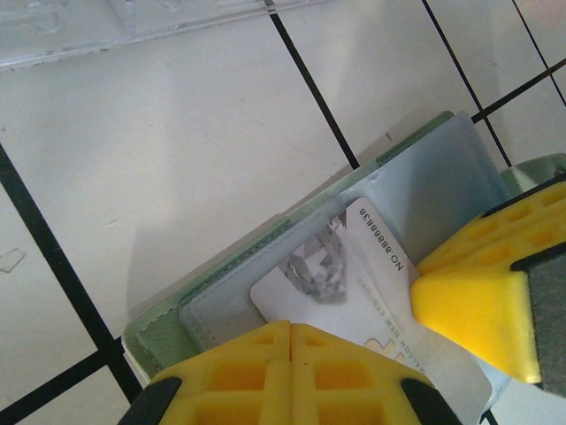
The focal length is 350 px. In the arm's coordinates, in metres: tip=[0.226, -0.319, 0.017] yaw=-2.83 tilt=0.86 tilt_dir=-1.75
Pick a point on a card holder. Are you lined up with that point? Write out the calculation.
Card holder: pixel (155, 328)
Spot straight below the gripper: (268, 339)
Error right in the picture ~ -0.034 m
Error up in the picture ~ 0.003 m
Picture right, in the arm's axes = (cos(yaw), sin(yaw)) = (cos(-2.83), sin(-2.83)) = (-0.952, -0.307)
Picture up, in the arm's axes = (-sin(yaw), cos(yaw)) = (0.307, -0.952)
Move = error right * picture right + error up * picture up = -0.034 * (-0.952, -0.307) + 0.003 * (0.307, -0.952) = (0.033, 0.008) m
New position = tip + move = (0.226, -0.319) + (0.033, 0.008) = (0.259, -0.311) m
Length of the move = sqrt(0.033**2 + 0.008**2) = 0.034 m
Lined up (within 0.02 m)? 0.034 >= 0.02, so no
